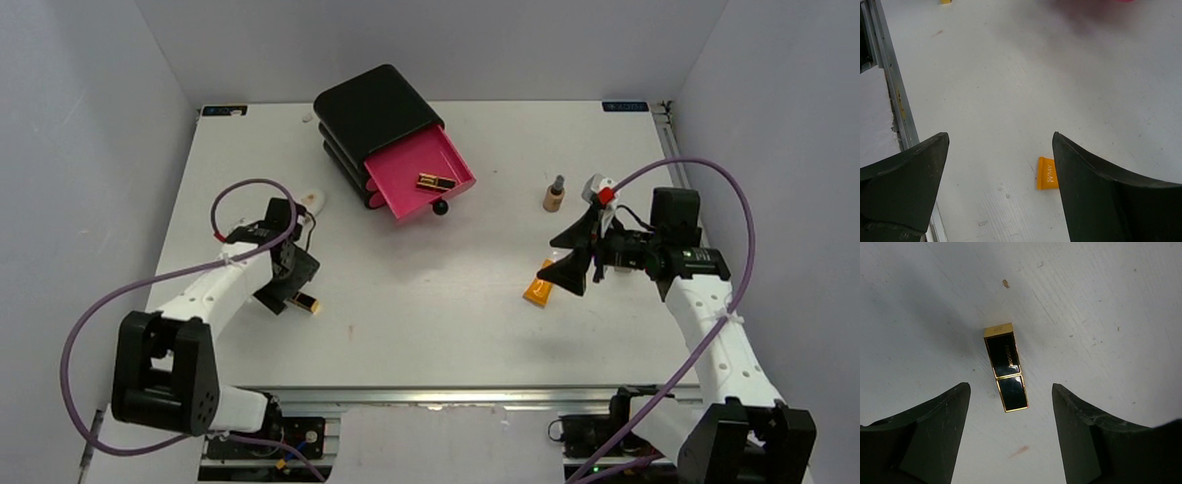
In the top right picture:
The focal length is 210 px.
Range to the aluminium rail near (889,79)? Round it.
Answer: The aluminium rail near (889,79) sits about 17 inches away.
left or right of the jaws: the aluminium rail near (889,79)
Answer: Left, as far as I can tell.
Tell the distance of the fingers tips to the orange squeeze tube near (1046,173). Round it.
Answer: I estimate 7 inches.
